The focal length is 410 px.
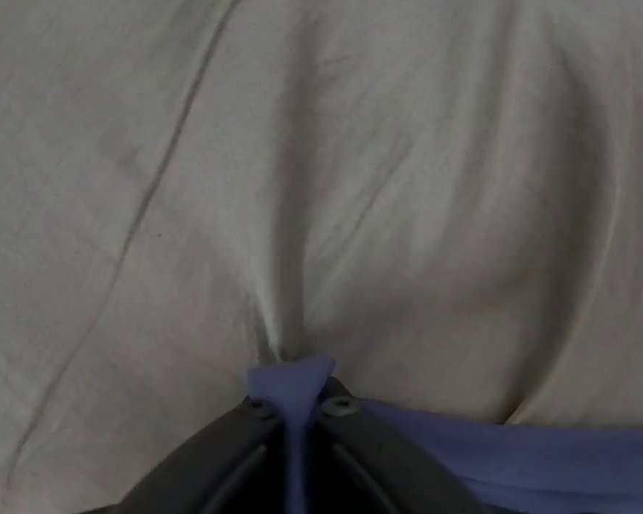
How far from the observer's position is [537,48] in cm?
11.5

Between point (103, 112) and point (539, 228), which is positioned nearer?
point (103, 112)

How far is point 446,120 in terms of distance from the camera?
0.359 feet

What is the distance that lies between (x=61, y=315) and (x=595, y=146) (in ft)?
0.57

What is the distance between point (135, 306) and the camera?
0.10 metres

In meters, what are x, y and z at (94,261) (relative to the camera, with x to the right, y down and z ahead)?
(-0.061, 0.002, 0.100)

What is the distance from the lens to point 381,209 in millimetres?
110

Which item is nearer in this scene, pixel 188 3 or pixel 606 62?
pixel 188 3

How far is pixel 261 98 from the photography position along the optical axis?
10.4 cm

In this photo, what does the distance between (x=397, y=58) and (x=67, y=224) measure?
0.10 meters

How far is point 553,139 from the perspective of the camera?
118mm

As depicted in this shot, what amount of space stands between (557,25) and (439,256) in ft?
0.31

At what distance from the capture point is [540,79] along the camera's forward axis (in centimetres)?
11.6

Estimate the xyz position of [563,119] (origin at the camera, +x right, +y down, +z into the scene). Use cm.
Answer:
(8.2, -4.4, 11.9)

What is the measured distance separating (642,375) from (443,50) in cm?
14.2

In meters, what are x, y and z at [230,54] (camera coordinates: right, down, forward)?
(-0.024, -0.054, 0.101)

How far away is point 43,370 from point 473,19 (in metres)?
0.16

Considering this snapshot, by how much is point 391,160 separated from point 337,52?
3.4 cm

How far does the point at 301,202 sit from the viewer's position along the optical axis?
11.0 cm

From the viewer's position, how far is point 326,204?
0.11 meters
